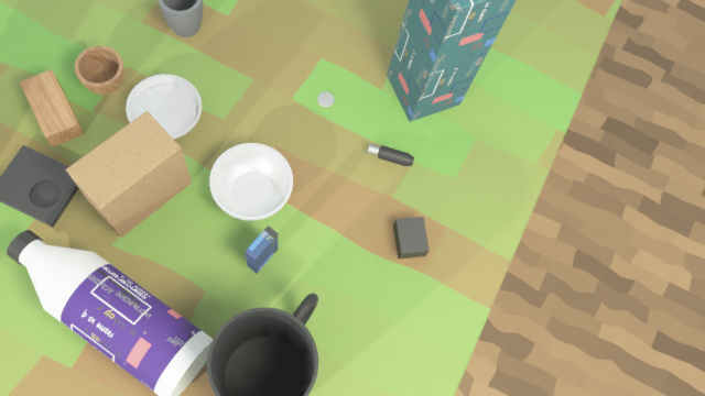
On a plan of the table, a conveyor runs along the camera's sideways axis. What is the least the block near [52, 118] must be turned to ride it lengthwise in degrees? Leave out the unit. 60
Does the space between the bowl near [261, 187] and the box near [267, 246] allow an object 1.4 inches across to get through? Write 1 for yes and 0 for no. 0
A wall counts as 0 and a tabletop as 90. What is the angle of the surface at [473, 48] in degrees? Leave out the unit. 0
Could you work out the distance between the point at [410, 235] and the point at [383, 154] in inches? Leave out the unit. 3.8
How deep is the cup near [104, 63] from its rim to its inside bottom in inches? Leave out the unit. 1.3
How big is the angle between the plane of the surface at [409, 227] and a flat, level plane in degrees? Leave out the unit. 0
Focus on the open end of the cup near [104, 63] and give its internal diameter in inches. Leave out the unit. 1.6
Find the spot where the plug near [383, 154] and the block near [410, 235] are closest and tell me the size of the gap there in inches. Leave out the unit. 2.4
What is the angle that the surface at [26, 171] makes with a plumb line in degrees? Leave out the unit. 90
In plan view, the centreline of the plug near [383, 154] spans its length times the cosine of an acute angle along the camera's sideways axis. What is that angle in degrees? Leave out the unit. 16
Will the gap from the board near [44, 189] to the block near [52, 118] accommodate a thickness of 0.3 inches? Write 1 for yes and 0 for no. 1
